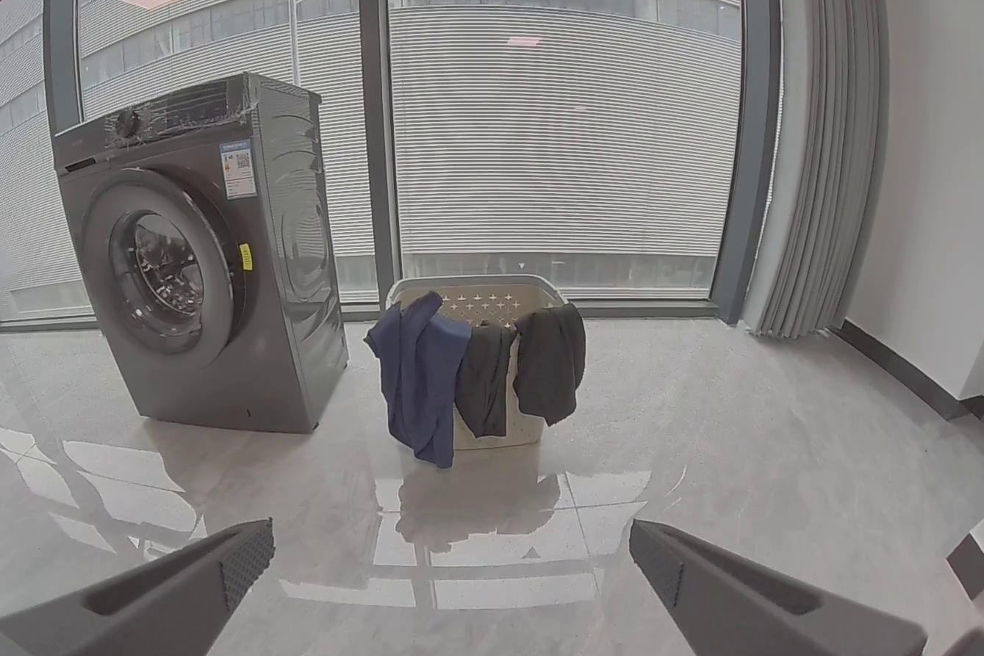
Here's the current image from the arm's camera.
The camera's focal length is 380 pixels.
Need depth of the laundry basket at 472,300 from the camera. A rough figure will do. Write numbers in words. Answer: Nine hundred sixty-five millimetres
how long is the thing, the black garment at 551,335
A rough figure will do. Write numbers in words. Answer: Two hundred thirty millimetres
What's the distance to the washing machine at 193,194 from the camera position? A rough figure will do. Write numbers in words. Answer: Six hundred thirty-six millimetres
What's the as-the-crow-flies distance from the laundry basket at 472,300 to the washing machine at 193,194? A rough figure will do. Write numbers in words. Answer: Six hundred seventy-three millimetres
